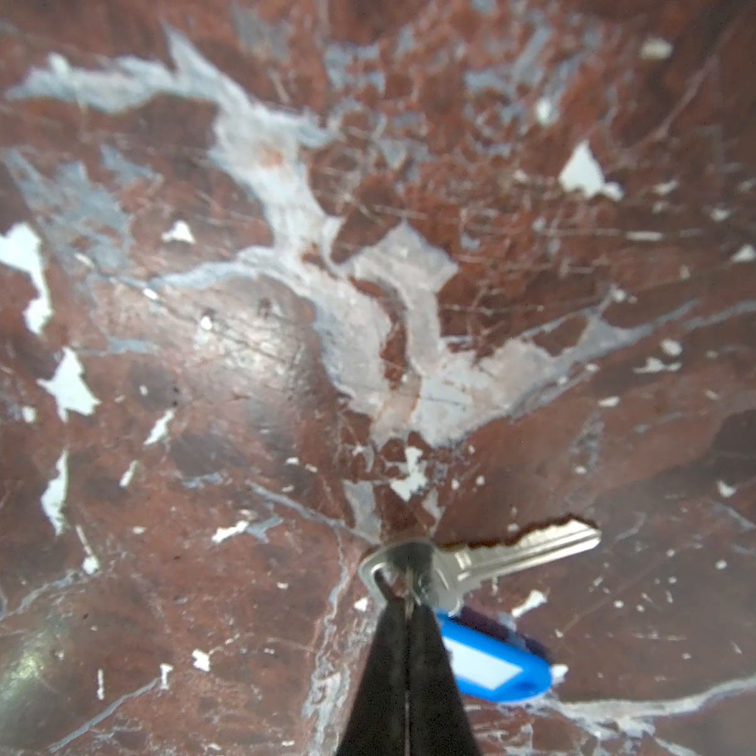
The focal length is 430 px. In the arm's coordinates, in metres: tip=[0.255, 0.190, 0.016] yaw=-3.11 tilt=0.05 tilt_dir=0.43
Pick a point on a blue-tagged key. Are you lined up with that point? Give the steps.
Blue-tagged key: pixel (516, 549)
Going straight down, the gripper lands at: (399, 585)
Error right in the image ≈ 0.026 m
Error up in the image ≈ 0.012 m
Image right, in the arm's axes = (cos(yaw), sin(yaw)) = (cos(-3.11), sin(-3.11)) = (-1.000, -0.032)
Image up, in the arm's axes = (-sin(yaw), cos(yaw)) = (0.032, -1.000)
Move = error right · image right + error up · image up = 0.026 · (-1.000, -0.032) + 0.012 · (0.032, -1.000) = (-0.026, -0.013) m
New position = tip + move = (0.255, 0.190) + (-0.026, -0.013) = (0.229, 0.177) m
Length of the move = √((-0.026)² + (-0.013)²) = 0.029 m
Lined up (within 0.02 m)? 0.029 ≥ 0.02, so no
